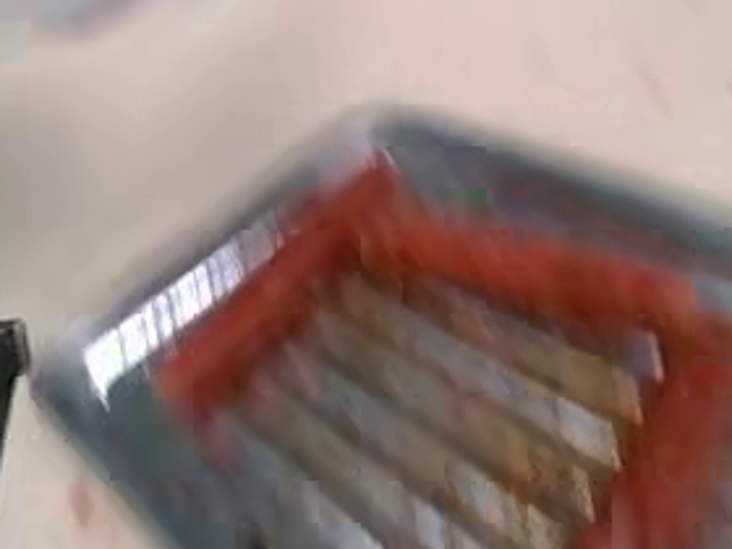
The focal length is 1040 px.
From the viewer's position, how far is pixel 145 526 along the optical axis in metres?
0.241

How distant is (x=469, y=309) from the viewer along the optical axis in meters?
0.260

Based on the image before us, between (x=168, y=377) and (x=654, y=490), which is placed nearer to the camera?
(x=654, y=490)

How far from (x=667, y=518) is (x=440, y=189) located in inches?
5.18

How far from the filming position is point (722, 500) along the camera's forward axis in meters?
0.192

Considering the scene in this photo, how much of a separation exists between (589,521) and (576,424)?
0.082 ft

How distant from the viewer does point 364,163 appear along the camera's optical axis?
0.314 meters

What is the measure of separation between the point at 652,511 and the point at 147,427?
132 mm

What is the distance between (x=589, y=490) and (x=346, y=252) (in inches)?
3.97

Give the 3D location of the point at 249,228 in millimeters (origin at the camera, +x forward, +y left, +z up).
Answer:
(307, 35, 14)

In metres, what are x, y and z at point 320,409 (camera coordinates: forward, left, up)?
(0.251, 0.011, -0.032)

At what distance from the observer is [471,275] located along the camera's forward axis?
0.256m

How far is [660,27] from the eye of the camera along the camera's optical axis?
335 millimetres

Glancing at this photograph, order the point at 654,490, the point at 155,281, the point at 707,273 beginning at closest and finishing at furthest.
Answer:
the point at 654,490
the point at 707,273
the point at 155,281

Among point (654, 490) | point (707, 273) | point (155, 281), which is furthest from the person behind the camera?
point (155, 281)

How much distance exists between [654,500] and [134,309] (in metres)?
0.169

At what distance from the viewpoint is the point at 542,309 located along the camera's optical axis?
24.7 centimetres

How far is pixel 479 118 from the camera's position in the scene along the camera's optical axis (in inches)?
12.90

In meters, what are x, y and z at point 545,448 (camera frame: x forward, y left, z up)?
(0.221, -0.038, -0.037)

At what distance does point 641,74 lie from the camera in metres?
0.318

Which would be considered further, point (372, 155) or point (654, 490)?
point (372, 155)
